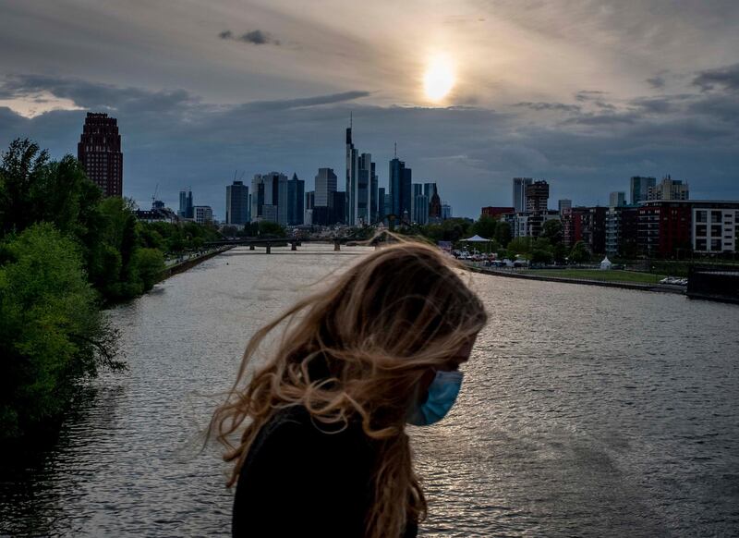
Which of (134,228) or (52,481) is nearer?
(52,481)

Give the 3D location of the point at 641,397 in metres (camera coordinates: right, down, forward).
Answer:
(7.74, 3.67, 24.00)

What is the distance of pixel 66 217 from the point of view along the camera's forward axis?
41.3m

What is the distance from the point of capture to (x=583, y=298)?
197 ft

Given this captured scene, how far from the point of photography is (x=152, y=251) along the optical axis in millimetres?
64188

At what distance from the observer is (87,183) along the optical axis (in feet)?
161

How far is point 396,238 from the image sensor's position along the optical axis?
2203mm

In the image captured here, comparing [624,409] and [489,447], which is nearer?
[489,447]

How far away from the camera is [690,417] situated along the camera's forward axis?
71.1 ft

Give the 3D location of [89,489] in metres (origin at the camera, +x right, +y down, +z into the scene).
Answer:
(-5.08, 3.99, 15.29)

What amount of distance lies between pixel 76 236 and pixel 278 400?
1779 inches

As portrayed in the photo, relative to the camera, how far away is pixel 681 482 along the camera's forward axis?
1609 cm

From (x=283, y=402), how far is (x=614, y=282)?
74.8 meters

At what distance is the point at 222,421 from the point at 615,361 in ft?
97.9

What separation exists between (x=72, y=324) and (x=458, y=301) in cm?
2118

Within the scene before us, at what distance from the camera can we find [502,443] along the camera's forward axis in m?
18.6

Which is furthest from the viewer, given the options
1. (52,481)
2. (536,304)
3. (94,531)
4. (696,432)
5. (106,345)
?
(536,304)

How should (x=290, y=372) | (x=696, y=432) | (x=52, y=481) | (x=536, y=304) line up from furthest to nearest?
(x=536, y=304)
(x=696, y=432)
(x=52, y=481)
(x=290, y=372)

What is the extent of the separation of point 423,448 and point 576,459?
3.22m

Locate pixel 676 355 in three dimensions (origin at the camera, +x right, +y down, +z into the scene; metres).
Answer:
(11.86, 3.34, 32.56)

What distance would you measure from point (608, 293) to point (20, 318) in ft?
175

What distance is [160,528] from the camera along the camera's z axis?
44.2 ft

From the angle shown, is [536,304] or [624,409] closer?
[624,409]
